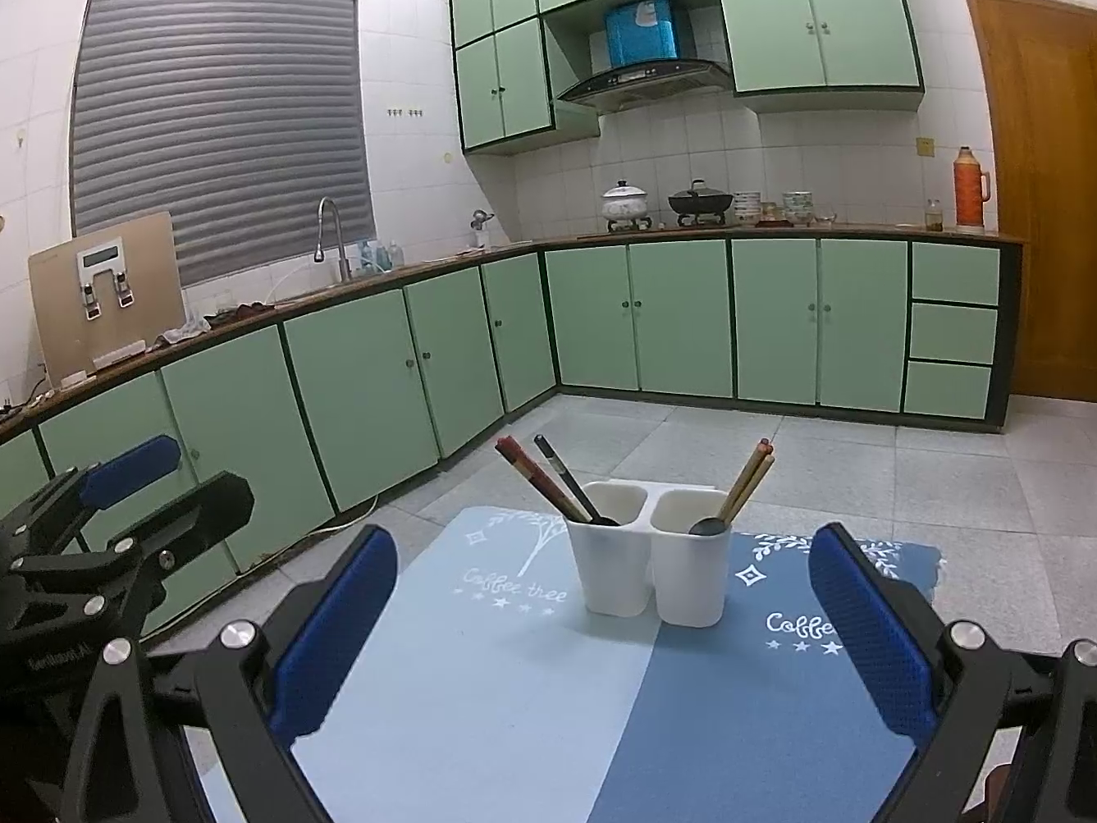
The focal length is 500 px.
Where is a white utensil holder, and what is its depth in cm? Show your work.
Position in the image: (636, 559)
Endpoints: (572, 546), (727, 559)
Span in pixels = √((727 − 572)² + (559 − 546)²) = 156 px
True span ≈ 14.1 cm
Distance from the camera = focal length × true span ÷ span in pixels = 500 × 14.1 ÷ 156 = 45.2 cm
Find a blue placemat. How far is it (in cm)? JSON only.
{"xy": [513, 756], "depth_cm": 32.5}
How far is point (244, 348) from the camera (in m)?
1.215
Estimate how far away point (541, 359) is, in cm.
248.9
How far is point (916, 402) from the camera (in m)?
1.755
